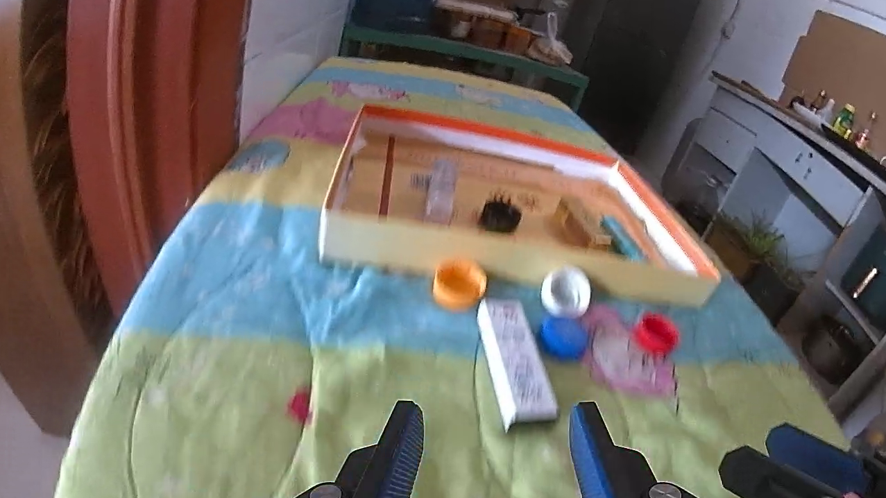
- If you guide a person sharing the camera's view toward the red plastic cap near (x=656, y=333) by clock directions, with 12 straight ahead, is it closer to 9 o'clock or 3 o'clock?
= 3 o'clock
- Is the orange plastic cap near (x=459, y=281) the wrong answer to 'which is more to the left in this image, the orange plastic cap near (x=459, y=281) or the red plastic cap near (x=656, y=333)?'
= no
